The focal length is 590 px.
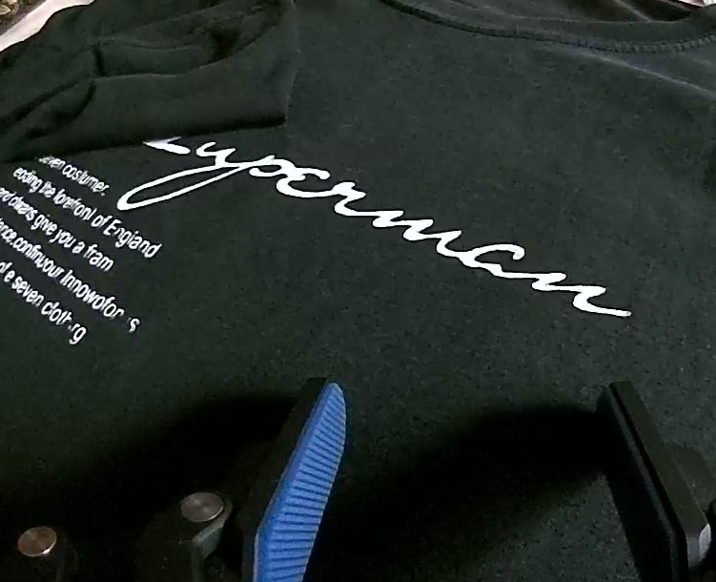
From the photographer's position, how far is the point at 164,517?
7.7 cm

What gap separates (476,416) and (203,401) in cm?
6.3

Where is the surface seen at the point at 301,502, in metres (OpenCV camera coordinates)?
(-0.009, 0.032, 0.088)

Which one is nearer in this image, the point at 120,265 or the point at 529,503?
the point at 529,503

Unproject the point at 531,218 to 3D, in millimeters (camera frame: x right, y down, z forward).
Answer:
(47, -20, 158)

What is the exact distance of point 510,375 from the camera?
0.426 ft

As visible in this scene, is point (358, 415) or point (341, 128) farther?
point (341, 128)

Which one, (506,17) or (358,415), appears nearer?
(358,415)

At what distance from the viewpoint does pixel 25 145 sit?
0.21 m

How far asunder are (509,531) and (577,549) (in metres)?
0.01

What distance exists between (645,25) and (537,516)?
20.3 centimetres

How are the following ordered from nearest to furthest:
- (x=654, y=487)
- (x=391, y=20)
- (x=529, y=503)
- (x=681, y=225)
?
(x=654, y=487)
(x=529, y=503)
(x=681, y=225)
(x=391, y=20)

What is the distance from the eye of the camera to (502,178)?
0.17 metres

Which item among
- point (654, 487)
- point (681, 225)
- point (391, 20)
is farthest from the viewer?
point (391, 20)

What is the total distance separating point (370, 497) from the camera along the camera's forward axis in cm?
11.7

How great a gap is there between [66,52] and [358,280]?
18.8 centimetres

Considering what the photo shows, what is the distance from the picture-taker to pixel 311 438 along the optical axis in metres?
0.10

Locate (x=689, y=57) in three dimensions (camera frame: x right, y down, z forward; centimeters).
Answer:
(13.0, -9.3, 19.9)

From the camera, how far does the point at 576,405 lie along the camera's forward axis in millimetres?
123

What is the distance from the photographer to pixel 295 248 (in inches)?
6.39

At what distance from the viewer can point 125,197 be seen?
0.18 meters

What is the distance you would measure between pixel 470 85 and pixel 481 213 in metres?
0.06

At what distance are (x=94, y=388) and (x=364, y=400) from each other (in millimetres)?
70
